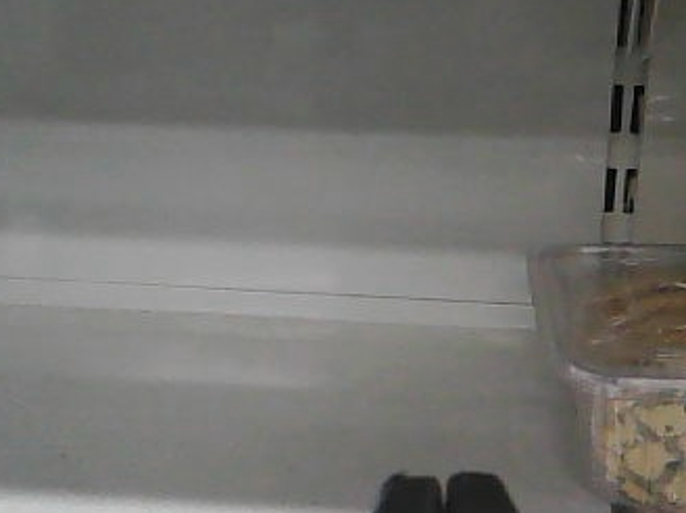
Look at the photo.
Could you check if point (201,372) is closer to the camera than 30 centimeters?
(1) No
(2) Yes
1
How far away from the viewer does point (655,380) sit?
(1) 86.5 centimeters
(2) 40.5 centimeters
2
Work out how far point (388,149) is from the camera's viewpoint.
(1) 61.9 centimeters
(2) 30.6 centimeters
1
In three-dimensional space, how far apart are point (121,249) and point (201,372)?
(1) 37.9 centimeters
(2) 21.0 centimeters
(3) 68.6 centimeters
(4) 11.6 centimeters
4
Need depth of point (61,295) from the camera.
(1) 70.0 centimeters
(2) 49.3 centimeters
1
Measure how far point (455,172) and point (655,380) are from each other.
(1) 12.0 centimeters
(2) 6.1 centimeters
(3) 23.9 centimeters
3
